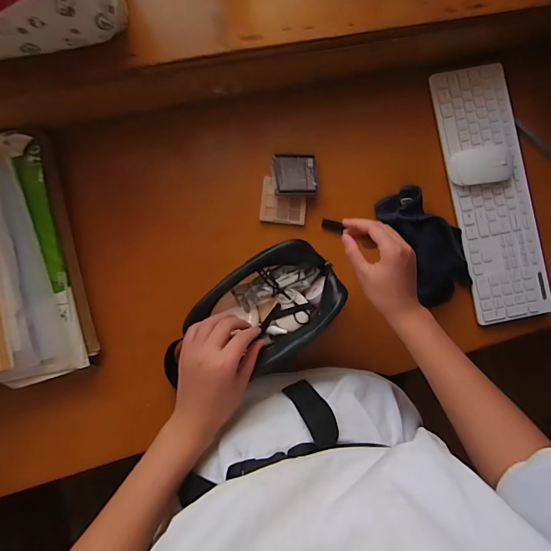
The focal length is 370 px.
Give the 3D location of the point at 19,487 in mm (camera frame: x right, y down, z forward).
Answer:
(-393, 327, 678)

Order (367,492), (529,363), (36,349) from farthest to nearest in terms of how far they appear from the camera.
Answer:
1. (529,363)
2. (36,349)
3. (367,492)

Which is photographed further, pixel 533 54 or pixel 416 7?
pixel 533 54

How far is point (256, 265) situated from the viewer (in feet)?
1.71

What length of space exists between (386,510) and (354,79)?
615mm

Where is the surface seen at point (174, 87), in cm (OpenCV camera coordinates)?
(-13.7, -26.4, 52.3)

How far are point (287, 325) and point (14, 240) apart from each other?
37.8 cm

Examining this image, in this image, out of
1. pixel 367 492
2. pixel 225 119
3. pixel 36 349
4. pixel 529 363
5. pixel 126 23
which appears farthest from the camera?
pixel 529 363

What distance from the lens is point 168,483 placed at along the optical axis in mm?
409

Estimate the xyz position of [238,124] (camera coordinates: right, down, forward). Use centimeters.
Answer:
(-6.1, -26.9, 65.2)

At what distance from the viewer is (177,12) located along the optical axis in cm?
45.8

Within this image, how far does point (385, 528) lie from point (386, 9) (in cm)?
58.4

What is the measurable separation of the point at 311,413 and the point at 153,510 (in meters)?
0.17

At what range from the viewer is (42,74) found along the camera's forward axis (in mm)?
470

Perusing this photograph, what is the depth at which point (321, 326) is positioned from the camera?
0.49m

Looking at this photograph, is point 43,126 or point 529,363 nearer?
point 43,126

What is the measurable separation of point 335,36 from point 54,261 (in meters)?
0.49

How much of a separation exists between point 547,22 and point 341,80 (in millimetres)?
336

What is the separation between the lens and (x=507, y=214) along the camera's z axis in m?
0.58

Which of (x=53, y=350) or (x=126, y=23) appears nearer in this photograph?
(x=126, y=23)

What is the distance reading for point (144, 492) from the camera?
40.0 cm

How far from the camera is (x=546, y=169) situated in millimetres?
624

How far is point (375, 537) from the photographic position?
0.830ft
